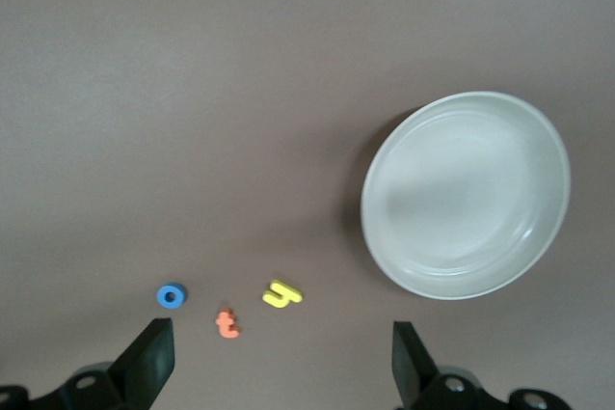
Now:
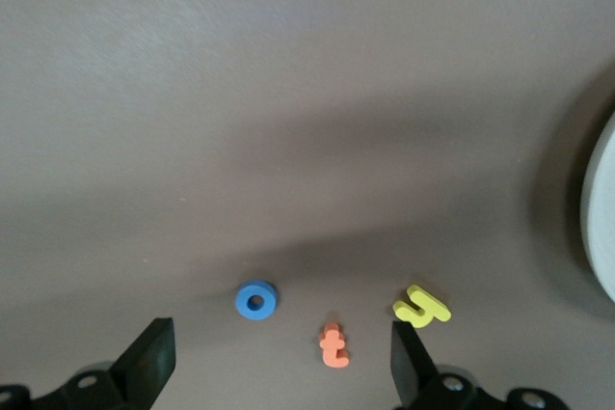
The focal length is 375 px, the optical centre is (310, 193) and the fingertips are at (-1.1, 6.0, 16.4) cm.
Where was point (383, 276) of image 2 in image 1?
[255, 274]
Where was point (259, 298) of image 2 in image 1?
[173, 294]
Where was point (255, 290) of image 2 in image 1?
[170, 289]
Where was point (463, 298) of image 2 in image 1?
[308, 285]
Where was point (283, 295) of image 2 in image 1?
[189, 291]
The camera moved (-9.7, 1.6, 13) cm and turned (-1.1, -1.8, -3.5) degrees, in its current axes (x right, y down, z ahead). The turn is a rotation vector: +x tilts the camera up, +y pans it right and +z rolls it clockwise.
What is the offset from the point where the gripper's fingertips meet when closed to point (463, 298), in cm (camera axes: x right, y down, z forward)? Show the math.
Same point in image 1: (308, 285)
Lens distortion: small
Without the rotation = (308, 285) rotated by (1.1, 1.8, 3.5) degrees = (314, 277)
Shift in x = 314 - 463 = -149 px
Pixels from centre = 314 - 310 = 4 px
Depth = (focal length · move right - pixels from centre · move ahead) / shift = (375 · (-9.7) - 4 · 13) / (-149) = (-3637.5 - 52) / (-149) = -3689.5 / (-149) = 24.8 cm
Right of the camera = (x - centre x) · depth / focal length = (463 - 310) · 24.8 / 375 = 10.1 cm
Down from the camera = (y - centre y) · depth / focal length = (298 - 193) · 24.8 / 375 = 6.9 cm
From the fingertips = (right, down, depth) - fingertips = (10.1, 6.9, 24.8) - (-1.1, 6.0, 16.4) = (11.2, 0.9, 8.4) cm
Is that point where the fingertips would close? no
